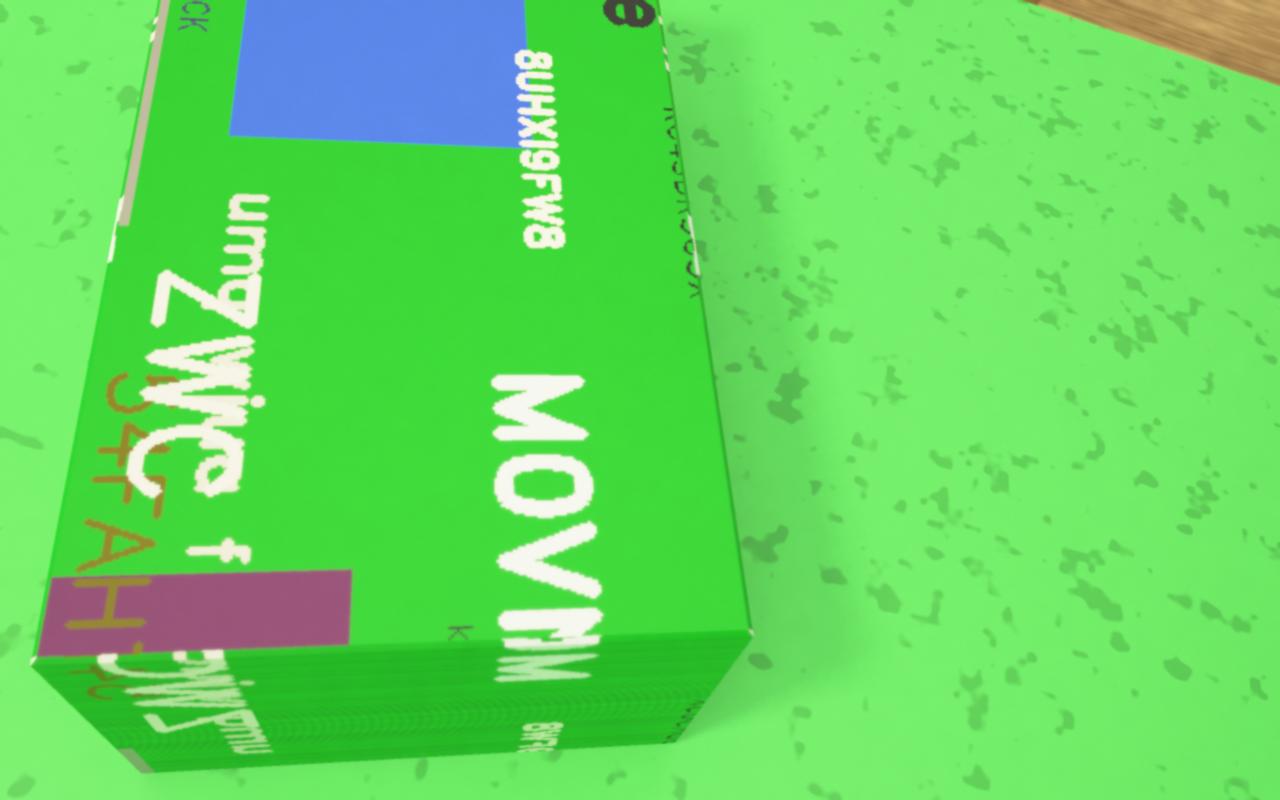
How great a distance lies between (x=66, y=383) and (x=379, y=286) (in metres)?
0.09

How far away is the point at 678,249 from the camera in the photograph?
0.601 feet

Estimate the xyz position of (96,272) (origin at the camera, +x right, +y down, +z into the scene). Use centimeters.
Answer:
(-11.6, -2.7, 23.4)

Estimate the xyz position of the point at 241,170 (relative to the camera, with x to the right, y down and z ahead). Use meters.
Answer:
(-0.065, -0.037, 0.177)

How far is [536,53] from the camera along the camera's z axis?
0.662 ft

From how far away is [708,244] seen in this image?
26.5cm

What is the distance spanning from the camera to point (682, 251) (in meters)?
0.18

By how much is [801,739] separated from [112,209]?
0.608ft

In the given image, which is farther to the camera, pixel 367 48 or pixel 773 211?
pixel 773 211

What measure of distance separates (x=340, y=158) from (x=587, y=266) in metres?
0.04

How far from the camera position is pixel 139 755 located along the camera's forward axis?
17.4cm

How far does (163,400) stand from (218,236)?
1.18 inches

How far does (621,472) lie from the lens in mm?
160

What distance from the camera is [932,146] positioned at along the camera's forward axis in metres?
0.29

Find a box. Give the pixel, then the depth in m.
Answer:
(397, 397), 0.160 m

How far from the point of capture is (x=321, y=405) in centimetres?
15.8

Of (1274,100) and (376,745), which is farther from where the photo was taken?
(1274,100)

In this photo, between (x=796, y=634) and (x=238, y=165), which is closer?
(x=238, y=165)
